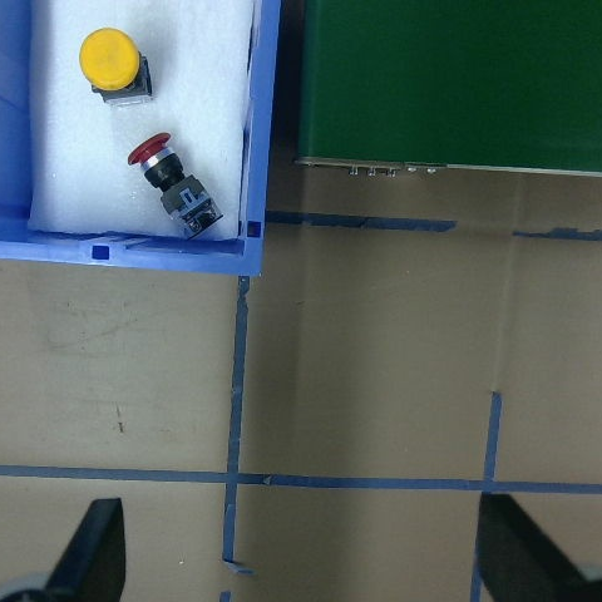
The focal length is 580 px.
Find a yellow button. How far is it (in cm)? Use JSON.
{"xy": [110, 55], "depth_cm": 37.8}
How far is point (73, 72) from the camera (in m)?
0.45
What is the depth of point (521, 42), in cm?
42.7
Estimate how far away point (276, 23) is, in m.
0.35
